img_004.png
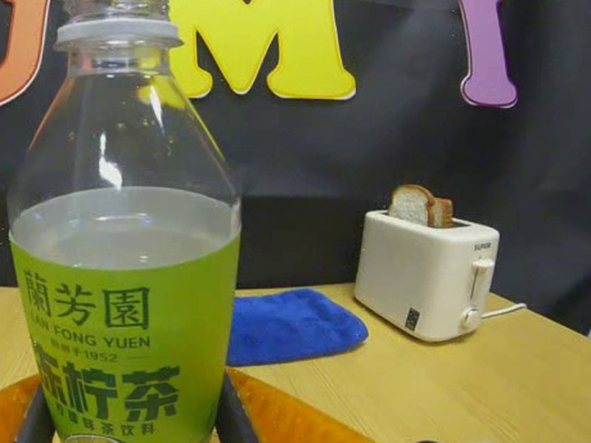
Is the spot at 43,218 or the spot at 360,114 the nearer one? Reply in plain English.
I'd say the spot at 43,218.
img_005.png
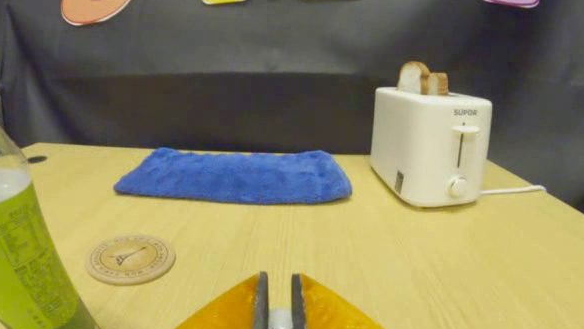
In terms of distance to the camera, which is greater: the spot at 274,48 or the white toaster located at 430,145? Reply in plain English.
The spot at 274,48 sits farther back.
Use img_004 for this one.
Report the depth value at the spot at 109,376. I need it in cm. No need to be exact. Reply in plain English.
I'd estimate 9 centimeters.
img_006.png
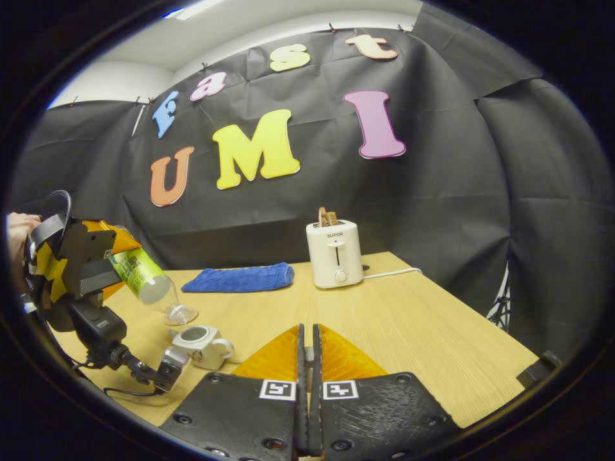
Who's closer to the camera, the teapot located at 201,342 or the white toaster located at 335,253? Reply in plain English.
The teapot is in front.
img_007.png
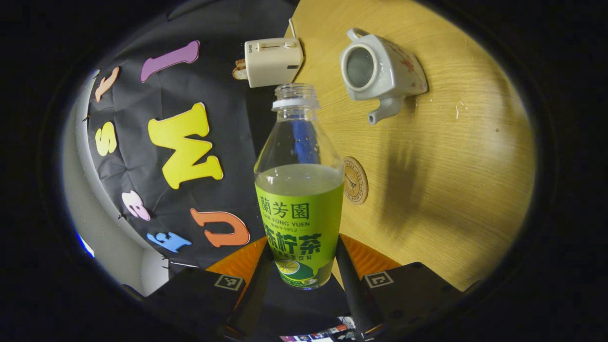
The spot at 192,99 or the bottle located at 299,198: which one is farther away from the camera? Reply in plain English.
The spot at 192,99.
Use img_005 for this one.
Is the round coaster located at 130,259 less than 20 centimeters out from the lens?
no
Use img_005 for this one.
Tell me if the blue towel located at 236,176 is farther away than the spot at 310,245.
yes
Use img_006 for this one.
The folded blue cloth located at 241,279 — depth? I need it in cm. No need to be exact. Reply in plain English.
58 centimeters, roughly.
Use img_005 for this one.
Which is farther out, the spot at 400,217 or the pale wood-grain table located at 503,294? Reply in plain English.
It would be the spot at 400,217.
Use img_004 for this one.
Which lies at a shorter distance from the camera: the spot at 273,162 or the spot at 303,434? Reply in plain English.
Going with the spot at 303,434.
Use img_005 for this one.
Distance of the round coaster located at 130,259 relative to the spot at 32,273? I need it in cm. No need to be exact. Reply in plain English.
Just about 18 centimeters.
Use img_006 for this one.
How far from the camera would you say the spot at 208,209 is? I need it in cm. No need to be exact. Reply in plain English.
About 77 centimeters.
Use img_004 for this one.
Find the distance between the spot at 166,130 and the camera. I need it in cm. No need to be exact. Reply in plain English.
It's 9 centimeters away.
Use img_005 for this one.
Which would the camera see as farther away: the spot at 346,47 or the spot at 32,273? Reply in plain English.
The spot at 346,47 lies farther out.
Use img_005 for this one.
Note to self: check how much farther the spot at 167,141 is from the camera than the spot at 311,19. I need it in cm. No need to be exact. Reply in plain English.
by 11 centimeters
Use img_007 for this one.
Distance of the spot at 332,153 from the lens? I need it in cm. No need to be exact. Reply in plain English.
Approximately 9 centimeters.
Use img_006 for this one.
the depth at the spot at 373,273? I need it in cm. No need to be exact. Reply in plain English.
Roughly 53 centimeters.
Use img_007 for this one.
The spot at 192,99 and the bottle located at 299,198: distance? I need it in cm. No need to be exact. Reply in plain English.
It comes to 63 centimeters.
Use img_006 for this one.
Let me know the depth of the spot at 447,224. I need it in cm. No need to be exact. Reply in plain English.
Close to 56 centimeters.
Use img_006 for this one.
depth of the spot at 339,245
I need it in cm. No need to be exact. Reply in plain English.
45 centimeters from the camera.
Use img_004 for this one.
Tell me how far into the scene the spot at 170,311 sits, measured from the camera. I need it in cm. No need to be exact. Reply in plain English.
It's about 9 centimeters away.
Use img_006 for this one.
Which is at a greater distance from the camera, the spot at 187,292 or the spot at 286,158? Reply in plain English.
the spot at 286,158
